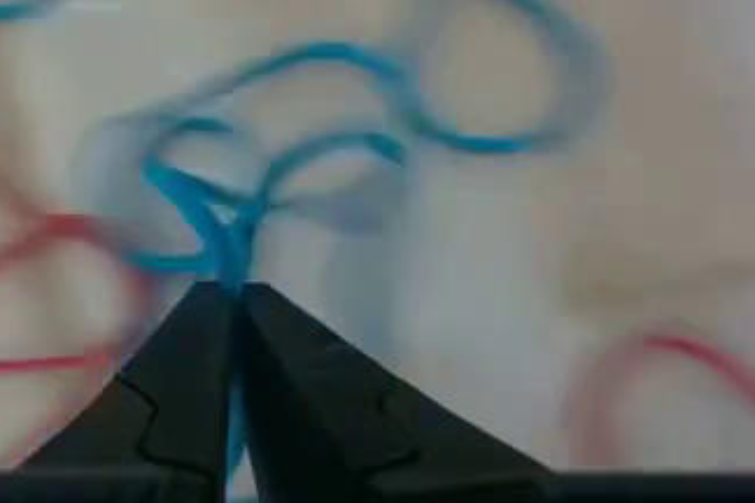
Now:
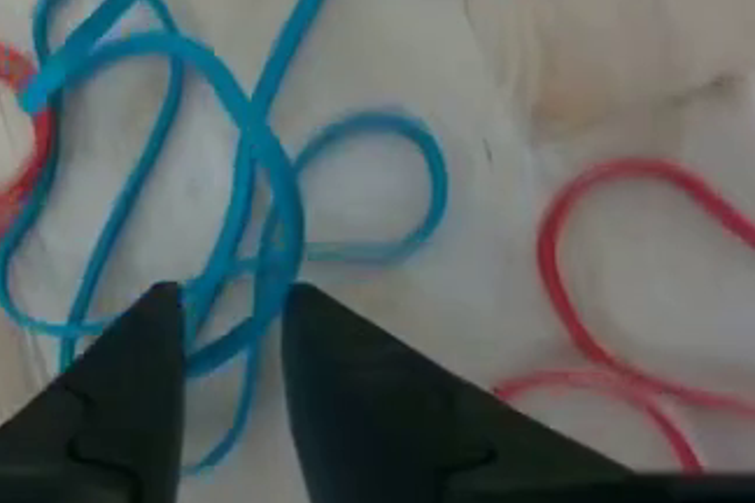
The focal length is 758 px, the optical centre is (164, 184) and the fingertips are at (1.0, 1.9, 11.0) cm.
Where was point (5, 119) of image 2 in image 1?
[107, 282]
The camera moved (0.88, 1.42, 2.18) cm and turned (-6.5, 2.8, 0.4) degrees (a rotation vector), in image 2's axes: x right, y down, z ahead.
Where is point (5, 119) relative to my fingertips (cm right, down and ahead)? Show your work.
Same point in image 1: (107, 282)
Lens distortion: small
Without the rotation = (107, 282) rotated by (6.5, -2.8, -0.4) degrees = (71, 196)
Disparity in y = 196 − 119 = 77 px
Pixels from centre = 196 − 184 = 12 px
Depth = (focal length × move down − pixels from centre × move ahead) ÷ disparity = (758 × 1.42 − 12 × 2.18) ÷ 77 = (1076.36 − 26.16) ÷ 77 = 1050.2 ÷ 77 = 13.6 cm
Right of the camera = (x − centre x) × depth ÷ focal length = (5 − 164) × 13.6 ÷ 758 = -2.9 cm
Down from the camera = (y − centre y) × depth ÷ focal length = (119 − 184) × 13.6 ÷ 758 = -1.2 cm
From the fingertips = (right, down, depth) − fingertips = (-2.9, -1.2, 13.6) − (1.0, 1.9, 11.0) = (-3.9, -3.1, 2.6) cm
Would closing now pinch that exact spot? no
